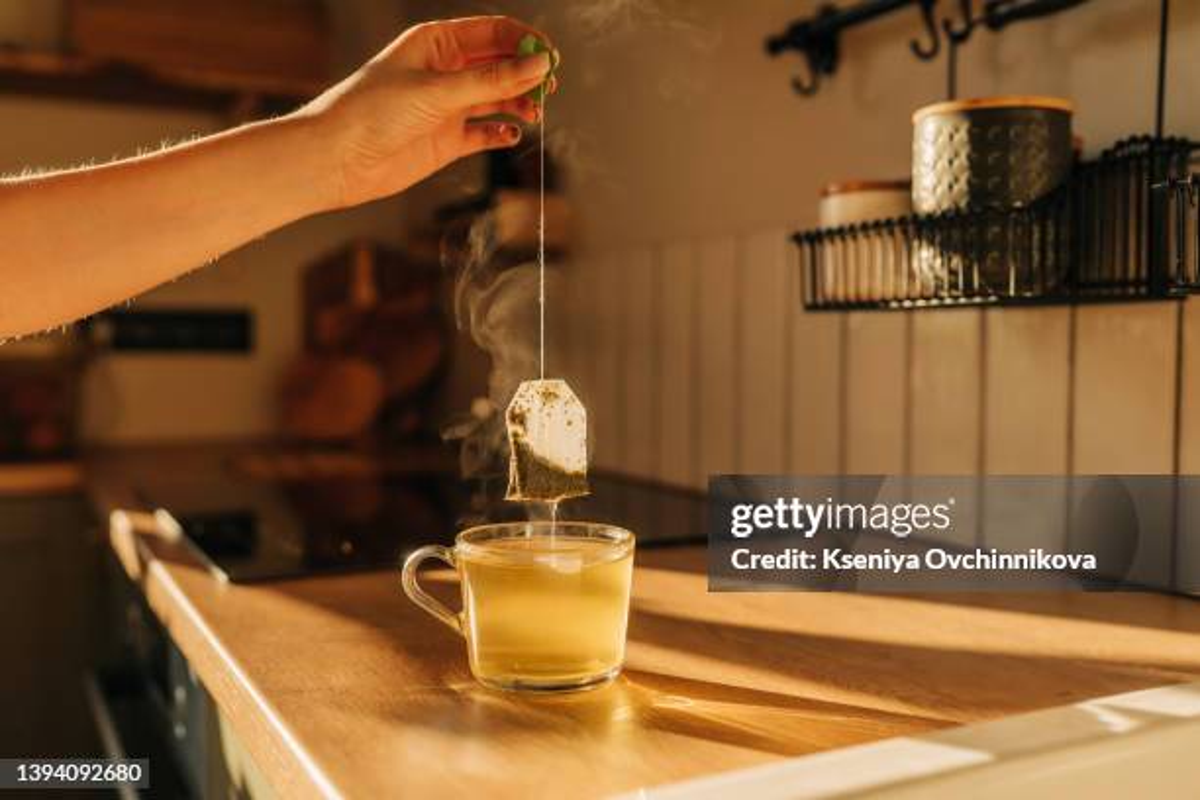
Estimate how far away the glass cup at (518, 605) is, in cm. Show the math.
Edges: (400, 582), (633, 582)
Actual span ≈ 14.2 cm
Span in pixels = 633 - 400 = 233 px
Focal length ≈ 1120 px
Depth = focal length * actual span / span in pixels = 1120 * 14.2 / 233 = 68.3 cm
